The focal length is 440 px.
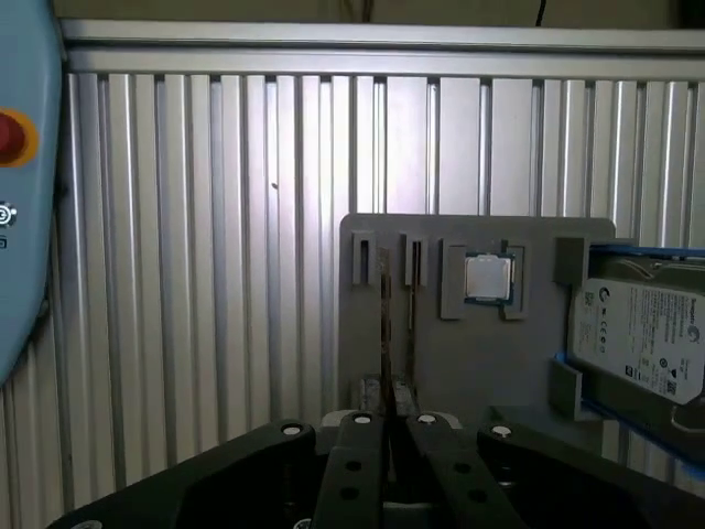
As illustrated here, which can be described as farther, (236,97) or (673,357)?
(236,97)

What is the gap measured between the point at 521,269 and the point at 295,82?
8.32 inches

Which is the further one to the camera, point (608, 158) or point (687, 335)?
point (608, 158)

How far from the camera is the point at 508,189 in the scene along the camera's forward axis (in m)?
0.322

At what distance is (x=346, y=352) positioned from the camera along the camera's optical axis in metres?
0.321

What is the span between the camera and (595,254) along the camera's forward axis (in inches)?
11.29

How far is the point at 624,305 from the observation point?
0.258m

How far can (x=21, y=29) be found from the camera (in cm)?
27.8

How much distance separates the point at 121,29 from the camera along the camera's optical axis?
0.305 meters

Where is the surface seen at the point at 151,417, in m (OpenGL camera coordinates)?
(-0.153, -0.112, -0.328)

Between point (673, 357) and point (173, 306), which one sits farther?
point (173, 306)

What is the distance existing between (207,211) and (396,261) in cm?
14.2

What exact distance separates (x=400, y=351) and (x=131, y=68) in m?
0.281

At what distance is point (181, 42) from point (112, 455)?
31.0 centimetres

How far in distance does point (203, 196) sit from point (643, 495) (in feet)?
0.993

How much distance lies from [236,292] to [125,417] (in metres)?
0.128

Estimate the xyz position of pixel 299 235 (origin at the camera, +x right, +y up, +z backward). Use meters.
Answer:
(-0.040, 0.025, -0.321)

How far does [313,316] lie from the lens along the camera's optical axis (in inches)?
12.79

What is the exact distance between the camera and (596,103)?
319mm

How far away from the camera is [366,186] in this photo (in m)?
0.319

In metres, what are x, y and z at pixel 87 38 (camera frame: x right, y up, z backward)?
(-0.188, 0.164, -0.305)
